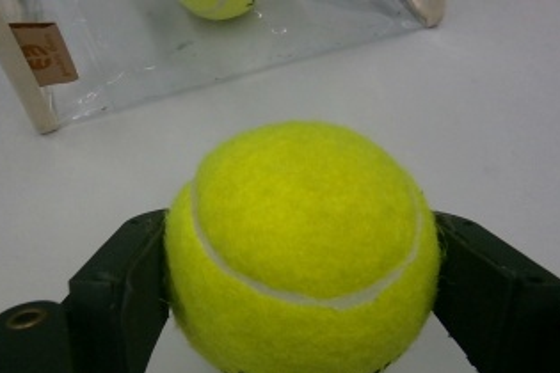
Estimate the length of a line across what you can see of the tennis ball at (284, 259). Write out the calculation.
Real size ≈ 4.8 cm
Opposite edges: (168, 259), (438, 259)
Apparent size = 438 − 168 = 270 px
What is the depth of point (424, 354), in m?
0.16
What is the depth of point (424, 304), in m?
0.07
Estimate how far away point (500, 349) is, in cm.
6.8
